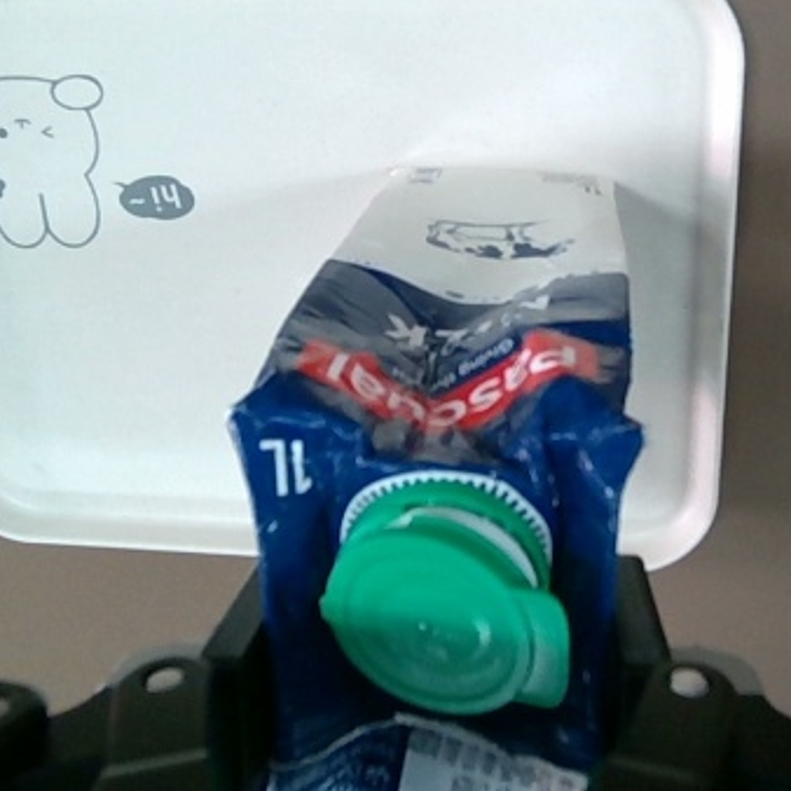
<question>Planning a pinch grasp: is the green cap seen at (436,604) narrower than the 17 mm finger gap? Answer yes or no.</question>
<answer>no</answer>
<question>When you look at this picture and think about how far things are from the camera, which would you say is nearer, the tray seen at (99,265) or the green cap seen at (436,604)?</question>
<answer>green cap</answer>
